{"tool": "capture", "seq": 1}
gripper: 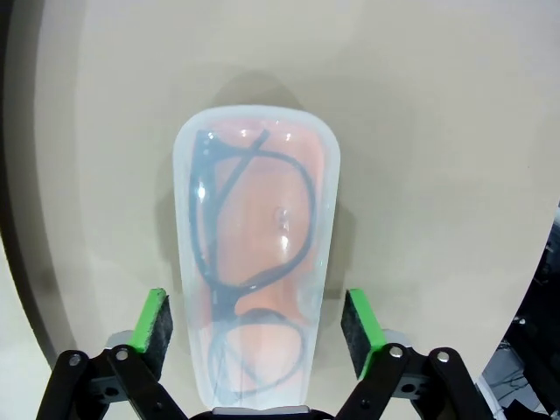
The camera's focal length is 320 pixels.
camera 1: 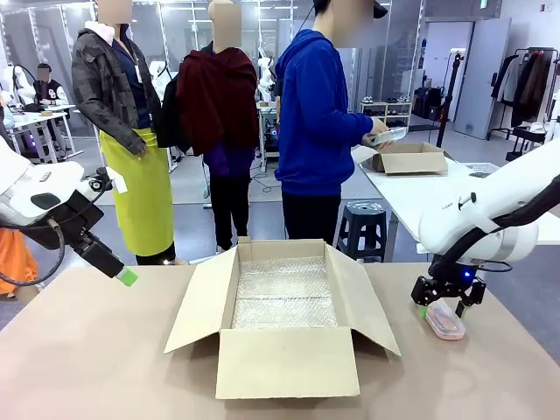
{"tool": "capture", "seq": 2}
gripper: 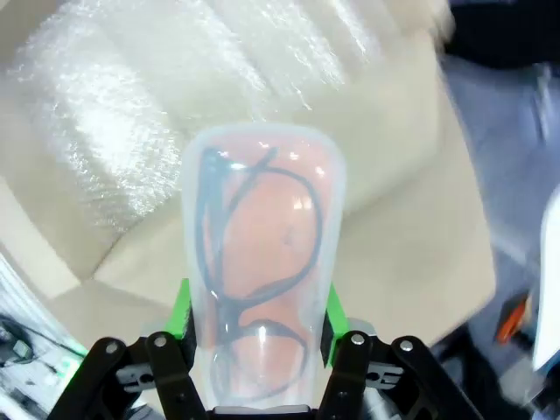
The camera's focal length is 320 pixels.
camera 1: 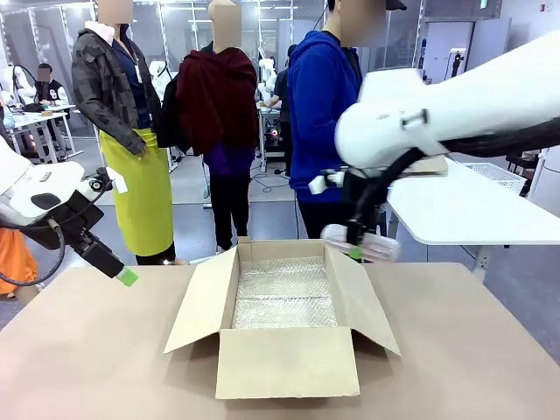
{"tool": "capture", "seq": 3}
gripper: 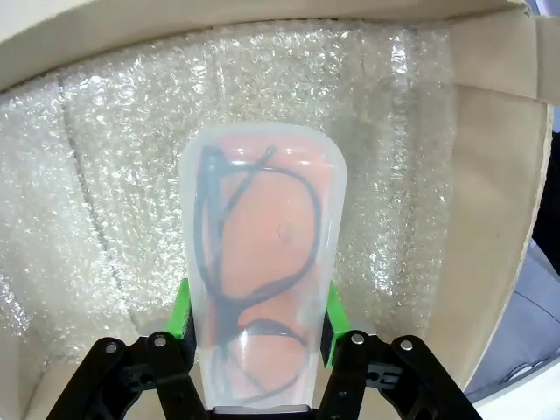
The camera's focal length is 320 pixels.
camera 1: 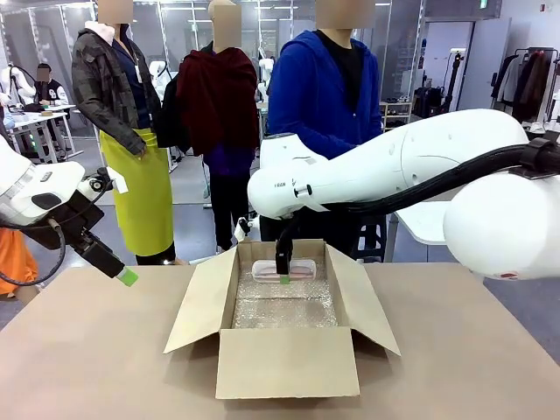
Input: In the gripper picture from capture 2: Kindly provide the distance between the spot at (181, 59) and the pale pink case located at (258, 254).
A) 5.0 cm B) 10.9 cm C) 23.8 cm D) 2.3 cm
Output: C
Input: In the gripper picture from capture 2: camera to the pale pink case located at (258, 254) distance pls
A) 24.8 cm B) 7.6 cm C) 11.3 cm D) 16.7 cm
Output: C
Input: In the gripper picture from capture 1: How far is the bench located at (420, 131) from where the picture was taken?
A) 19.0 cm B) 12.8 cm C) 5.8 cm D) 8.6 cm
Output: B
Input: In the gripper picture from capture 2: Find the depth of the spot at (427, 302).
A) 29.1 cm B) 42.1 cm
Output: B
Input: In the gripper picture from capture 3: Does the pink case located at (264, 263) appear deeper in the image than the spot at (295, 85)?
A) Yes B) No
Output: B
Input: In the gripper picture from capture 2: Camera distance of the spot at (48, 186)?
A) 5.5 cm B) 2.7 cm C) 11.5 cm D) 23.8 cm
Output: D
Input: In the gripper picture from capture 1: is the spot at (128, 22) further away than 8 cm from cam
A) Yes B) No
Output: A
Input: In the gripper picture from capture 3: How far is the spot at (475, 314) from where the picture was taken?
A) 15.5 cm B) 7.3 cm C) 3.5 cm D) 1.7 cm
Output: A
